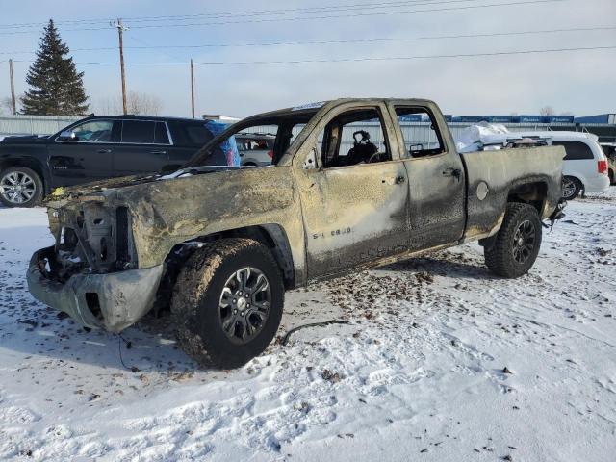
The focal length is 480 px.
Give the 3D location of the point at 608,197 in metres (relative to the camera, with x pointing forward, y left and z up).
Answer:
(13.77, -8.56, 0.94)

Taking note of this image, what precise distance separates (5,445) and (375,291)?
10.8 feet

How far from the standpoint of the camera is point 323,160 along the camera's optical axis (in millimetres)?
5008

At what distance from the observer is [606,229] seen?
8.18 meters

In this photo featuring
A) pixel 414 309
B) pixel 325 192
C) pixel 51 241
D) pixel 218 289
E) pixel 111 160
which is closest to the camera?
pixel 218 289

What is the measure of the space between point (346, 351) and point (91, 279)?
5.69 ft

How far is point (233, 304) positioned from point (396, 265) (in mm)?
3078

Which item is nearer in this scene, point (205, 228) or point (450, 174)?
point (205, 228)

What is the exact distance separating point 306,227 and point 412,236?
1.16 m

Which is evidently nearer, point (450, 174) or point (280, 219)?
point (280, 219)

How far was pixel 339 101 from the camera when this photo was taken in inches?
155

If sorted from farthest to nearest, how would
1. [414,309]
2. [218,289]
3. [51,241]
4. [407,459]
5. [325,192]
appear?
[51,241] > [414,309] > [325,192] > [218,289] > [407,459]

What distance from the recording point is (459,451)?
2348 millimetres

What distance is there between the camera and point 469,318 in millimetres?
4062

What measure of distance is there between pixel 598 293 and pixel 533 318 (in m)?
1.17

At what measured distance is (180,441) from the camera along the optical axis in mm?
2430

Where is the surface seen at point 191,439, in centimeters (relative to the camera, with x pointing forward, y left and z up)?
(245, 59, -105)

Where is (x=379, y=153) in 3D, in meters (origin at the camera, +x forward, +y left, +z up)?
(4.19, -0.62, 0.67)

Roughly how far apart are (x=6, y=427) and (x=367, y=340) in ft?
7.53

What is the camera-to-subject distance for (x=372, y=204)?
3.82 metres

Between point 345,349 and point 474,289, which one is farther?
point 474,289

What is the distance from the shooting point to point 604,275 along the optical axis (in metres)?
5.34

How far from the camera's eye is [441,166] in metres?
4.38
